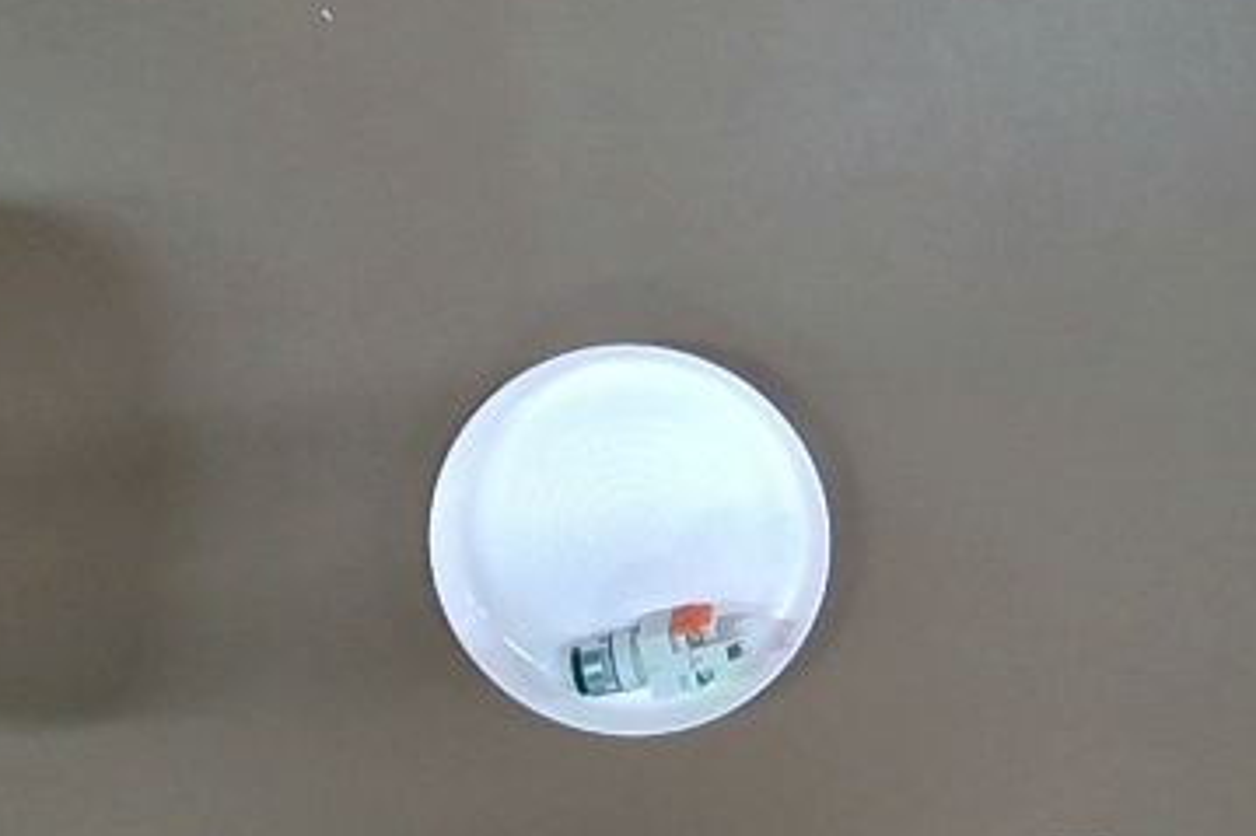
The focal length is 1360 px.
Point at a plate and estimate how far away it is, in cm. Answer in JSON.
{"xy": [624, 487], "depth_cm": 63.0}
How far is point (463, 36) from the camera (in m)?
0.612
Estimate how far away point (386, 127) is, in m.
0.618
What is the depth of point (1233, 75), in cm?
60.4
